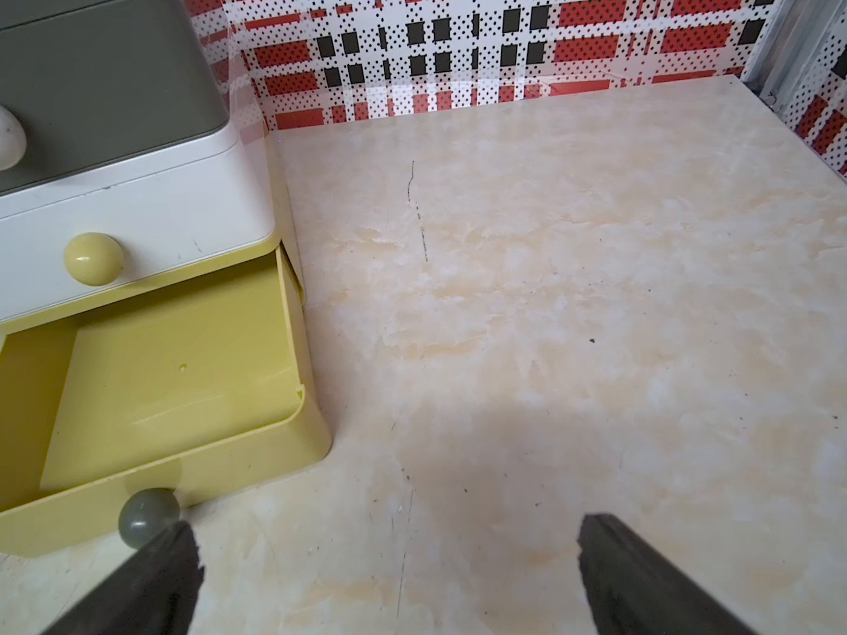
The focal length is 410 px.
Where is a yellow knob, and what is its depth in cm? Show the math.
Location: (94, 255)
Edges: (93, 233), (93, 285)
Apparent span = 285 - 233 = 52 px
True span ≈ 2.8 cm
Distance = focal length × true span / apparent span = 410 × 2.8 / 52 = 22.1 cm
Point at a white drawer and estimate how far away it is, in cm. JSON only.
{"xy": [179, 212], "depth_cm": 24.3}
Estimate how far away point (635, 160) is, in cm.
39.3
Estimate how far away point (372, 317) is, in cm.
32.2
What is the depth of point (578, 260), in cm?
32.8
